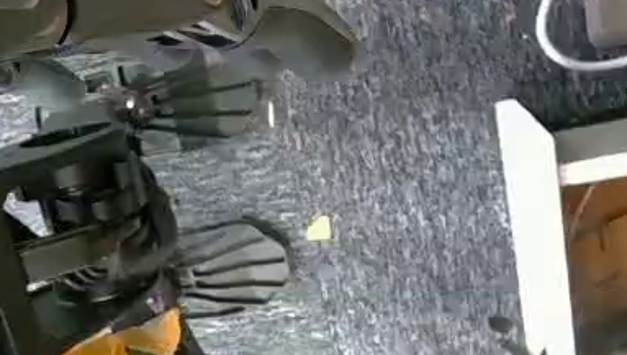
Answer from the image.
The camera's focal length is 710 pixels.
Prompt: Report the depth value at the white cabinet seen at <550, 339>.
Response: 0.770 metres

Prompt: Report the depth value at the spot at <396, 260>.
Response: 0.913 metres

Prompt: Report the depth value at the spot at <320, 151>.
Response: 0.885 metres

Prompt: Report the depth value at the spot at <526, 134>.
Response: 0.742 metres

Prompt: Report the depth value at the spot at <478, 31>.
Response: 0.837 metres

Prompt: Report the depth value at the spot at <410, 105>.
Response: 0.863 metres

